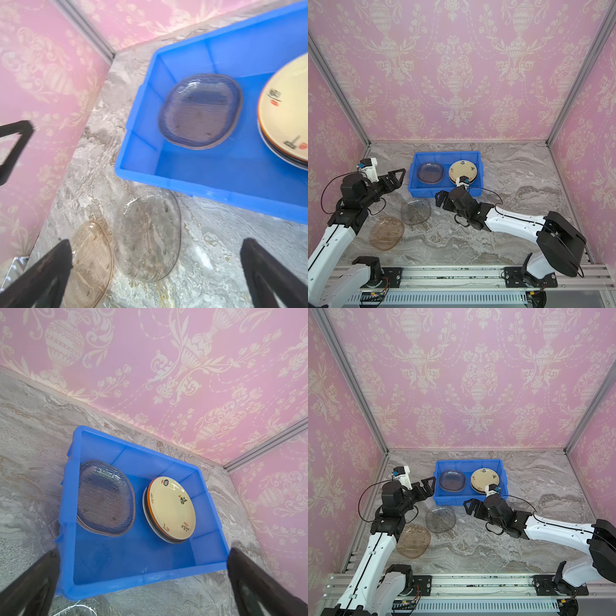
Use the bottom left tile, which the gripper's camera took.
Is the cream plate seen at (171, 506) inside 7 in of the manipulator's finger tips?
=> no
